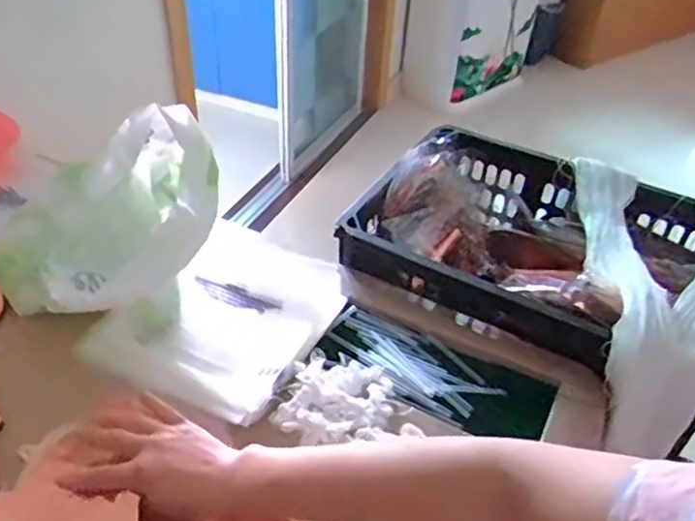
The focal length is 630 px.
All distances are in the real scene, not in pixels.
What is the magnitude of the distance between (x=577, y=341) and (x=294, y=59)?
5.759ft

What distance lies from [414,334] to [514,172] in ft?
1.13

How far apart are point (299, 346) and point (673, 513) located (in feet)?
1.31

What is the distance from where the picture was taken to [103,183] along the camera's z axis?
65.8cm

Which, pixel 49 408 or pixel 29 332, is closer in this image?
pixel 49 408

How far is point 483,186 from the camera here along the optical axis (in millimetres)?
949

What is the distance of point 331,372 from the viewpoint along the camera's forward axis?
62.7 centimetres

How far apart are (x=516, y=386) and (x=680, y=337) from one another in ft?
0.54

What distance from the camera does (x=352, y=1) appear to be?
8.264 feet

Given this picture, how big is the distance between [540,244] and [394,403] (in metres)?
0.34

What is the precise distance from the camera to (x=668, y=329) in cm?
64.0

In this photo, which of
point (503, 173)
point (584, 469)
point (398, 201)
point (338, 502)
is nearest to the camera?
point (584, 469)

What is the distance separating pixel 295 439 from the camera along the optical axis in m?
0.57

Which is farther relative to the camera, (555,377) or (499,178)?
(499,178)

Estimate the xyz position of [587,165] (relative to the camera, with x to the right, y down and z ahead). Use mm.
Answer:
(317, -126, 860)

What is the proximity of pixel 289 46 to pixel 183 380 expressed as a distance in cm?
173.3

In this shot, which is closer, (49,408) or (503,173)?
(49,408)

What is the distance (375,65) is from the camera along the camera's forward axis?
102.54 inches

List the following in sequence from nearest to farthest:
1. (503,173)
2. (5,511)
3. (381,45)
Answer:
(5,511) → (503,173) → (381,45)

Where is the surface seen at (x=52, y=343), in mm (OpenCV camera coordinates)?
(-311, 87, 641)

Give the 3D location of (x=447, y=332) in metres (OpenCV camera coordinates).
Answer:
(0.110, 0.081, 0.708)

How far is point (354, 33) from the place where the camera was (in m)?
2.74

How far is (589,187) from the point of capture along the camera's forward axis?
884 millimetres
